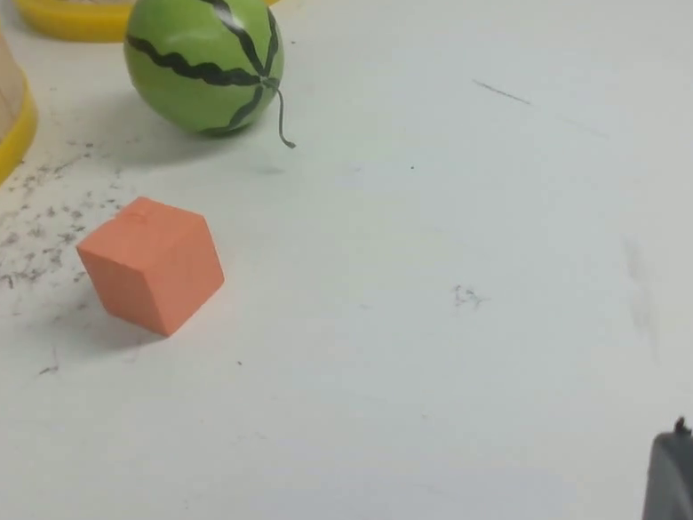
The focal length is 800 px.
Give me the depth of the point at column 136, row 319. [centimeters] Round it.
32
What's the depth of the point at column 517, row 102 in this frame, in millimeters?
410
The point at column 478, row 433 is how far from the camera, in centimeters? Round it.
26
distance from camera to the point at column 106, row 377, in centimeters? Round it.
31
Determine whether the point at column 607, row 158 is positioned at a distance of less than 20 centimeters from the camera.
no
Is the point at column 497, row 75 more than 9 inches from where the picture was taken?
yes
